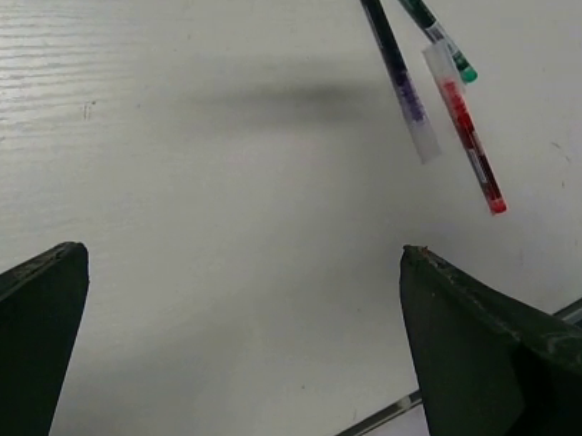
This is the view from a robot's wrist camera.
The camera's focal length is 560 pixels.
The estimated depth of point <143, 119> from the camera is 26.9 centimeters.
The distance from the camera to point <311, 258> is 33.2 centimeters.
Seen from the camera, point <486, 329> lies at a depth of 9.4 centimeters.
The distance from point <311, 258> to point <169, 10> is 15.7 centimeters.
As the crow flies, point <361, 303> to point <341, 263> is 3.1 centimeters.
